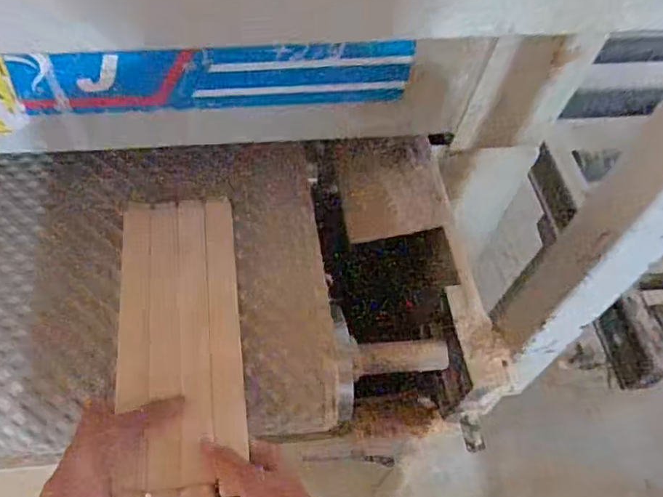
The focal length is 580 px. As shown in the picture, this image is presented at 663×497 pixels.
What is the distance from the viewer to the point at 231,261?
0.634 meters

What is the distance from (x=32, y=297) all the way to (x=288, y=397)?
0.292 metres

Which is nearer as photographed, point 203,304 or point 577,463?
point 203,304

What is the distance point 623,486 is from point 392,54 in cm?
123.3

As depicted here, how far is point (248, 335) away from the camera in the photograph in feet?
1.983

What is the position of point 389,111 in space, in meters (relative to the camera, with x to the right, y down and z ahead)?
(0.059, -0.146, 0.634)

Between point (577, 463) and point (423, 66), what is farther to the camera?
point (577, 463)

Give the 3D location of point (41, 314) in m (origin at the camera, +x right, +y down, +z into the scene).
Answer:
(-0.306, 0.070, 0.580)

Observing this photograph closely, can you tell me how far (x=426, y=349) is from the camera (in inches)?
27.58

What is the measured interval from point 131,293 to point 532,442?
3.739 ft

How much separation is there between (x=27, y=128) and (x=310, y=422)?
42.8 cm

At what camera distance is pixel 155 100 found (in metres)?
0.565

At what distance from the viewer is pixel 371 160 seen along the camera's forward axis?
2.532 ft

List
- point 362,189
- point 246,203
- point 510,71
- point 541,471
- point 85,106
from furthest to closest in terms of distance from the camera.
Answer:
point 541,471, point 362,189, point 246,203, point 510,71, point 85,106

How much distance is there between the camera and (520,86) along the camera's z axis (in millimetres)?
646

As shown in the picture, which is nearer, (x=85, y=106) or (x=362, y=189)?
(x=85, y=106)

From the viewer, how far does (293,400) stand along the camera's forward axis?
601 mm

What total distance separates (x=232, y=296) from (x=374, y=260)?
0.702 ft

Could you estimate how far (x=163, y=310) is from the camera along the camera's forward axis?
58.0cm

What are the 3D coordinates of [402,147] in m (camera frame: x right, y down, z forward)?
(0.088, -0.131, 0.769)

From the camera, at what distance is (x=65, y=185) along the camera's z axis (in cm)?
68.0

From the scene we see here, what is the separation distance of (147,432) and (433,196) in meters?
0.443

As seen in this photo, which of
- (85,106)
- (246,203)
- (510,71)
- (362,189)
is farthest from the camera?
(362,189)
